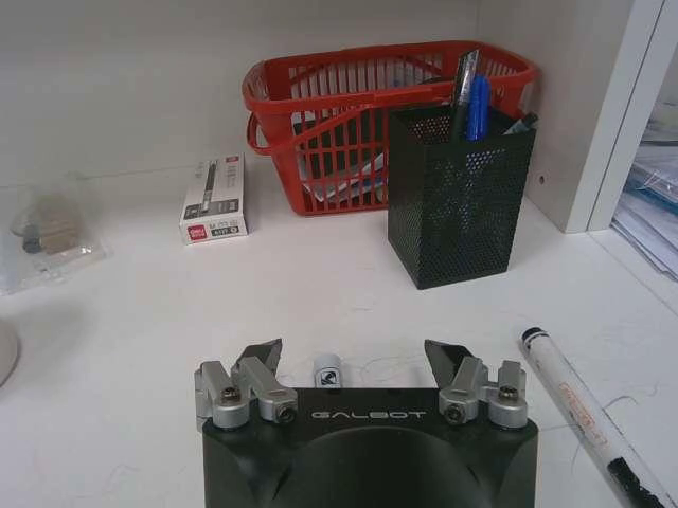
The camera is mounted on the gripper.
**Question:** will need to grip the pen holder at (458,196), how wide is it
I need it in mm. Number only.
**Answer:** 96

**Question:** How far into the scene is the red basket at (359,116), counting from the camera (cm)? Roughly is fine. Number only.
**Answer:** 32

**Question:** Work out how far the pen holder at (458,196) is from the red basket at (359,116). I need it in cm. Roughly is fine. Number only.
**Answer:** 11

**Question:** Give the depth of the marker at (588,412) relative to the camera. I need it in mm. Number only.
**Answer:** 205

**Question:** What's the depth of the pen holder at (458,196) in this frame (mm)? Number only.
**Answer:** 267

